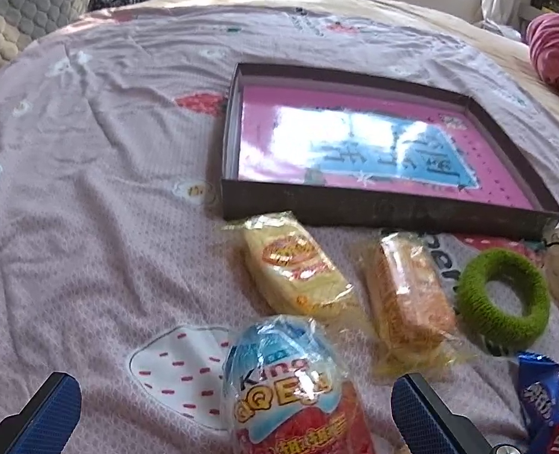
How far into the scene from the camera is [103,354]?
166 millimetres

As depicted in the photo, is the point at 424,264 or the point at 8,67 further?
the point at 8,67

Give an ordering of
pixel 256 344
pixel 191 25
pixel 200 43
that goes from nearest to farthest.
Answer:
pixel 256 344 → pixel 200 43 → pixel 191 25

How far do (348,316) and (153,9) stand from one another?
800mm

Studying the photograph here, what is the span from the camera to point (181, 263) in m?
0.217

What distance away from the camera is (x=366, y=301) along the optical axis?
21.3cm

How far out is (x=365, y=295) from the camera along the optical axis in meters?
0.216

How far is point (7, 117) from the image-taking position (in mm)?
338

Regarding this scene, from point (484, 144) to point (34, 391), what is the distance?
475 mm

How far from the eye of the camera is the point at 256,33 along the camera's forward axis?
0.573 meters

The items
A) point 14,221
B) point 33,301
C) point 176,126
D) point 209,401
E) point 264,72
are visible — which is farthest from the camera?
point 264,72

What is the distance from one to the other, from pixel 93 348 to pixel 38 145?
9.36 inches

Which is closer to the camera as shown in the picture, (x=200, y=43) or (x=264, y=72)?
(x=264, y=72)

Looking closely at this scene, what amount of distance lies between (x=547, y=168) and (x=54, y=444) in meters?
0.515

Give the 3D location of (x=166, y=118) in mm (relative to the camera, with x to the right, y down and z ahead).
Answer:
(-110, -111, 351)

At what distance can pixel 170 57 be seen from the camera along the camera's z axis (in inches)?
18.63

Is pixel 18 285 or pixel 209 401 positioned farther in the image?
pixel 18 285

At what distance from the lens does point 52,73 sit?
435mm

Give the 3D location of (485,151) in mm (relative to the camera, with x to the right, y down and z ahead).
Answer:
(236, -91, 375)

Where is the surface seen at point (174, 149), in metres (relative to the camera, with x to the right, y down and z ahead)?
(-0.090, -0.069, 0.312)

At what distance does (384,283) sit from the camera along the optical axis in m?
0.200

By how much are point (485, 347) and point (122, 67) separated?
0.511m

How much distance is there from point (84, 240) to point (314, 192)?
0.155 meters
